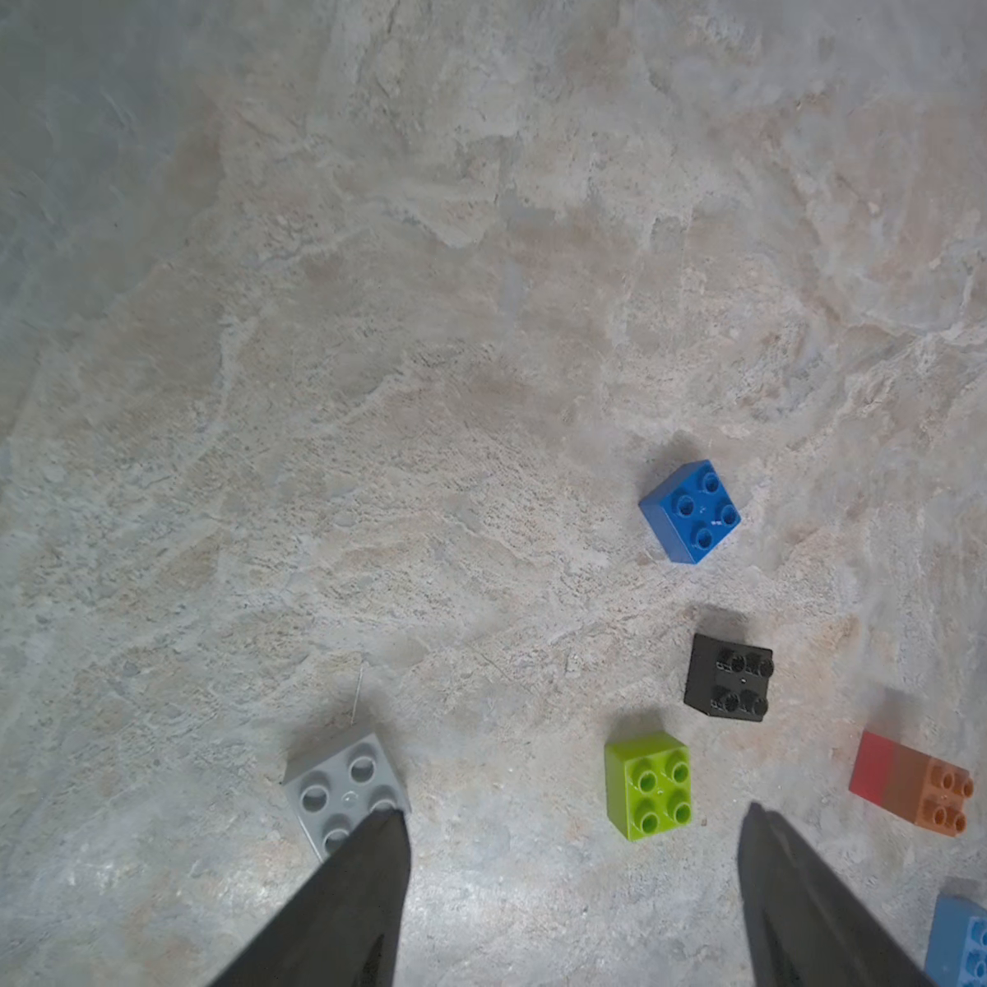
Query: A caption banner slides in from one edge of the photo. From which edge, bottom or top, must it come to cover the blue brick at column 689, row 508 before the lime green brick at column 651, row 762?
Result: top
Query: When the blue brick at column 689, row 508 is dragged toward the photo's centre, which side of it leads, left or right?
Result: left
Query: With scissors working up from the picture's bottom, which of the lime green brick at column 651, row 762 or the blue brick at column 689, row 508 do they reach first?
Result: the lime green brick
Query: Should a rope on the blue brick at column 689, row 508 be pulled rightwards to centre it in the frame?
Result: no
